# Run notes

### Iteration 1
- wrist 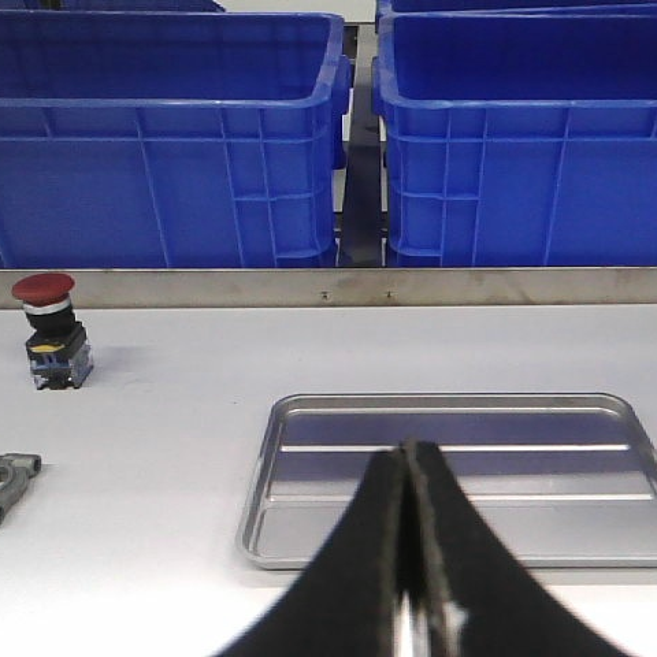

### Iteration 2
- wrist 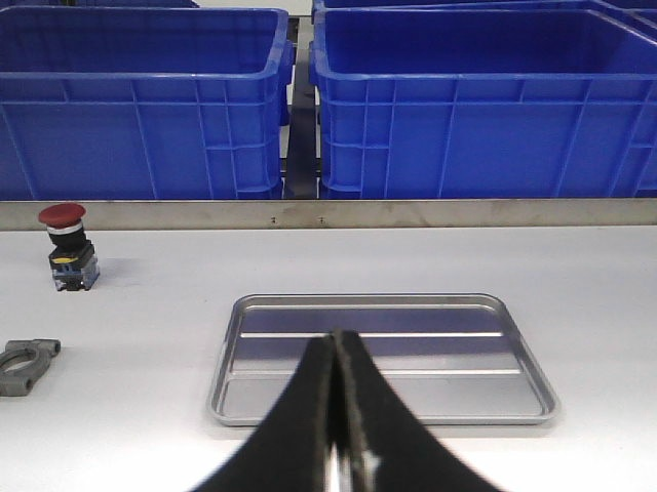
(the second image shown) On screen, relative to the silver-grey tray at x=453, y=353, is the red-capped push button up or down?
Up.
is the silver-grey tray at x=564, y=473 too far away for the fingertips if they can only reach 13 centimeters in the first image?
Yes.
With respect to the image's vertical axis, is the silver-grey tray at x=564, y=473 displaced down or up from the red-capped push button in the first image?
Down.
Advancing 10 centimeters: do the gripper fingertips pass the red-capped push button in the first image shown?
No.
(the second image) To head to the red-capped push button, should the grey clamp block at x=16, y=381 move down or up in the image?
Up.
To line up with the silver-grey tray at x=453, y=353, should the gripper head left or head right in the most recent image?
Right.
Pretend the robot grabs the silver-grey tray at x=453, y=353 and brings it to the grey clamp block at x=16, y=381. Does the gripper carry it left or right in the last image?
Left.
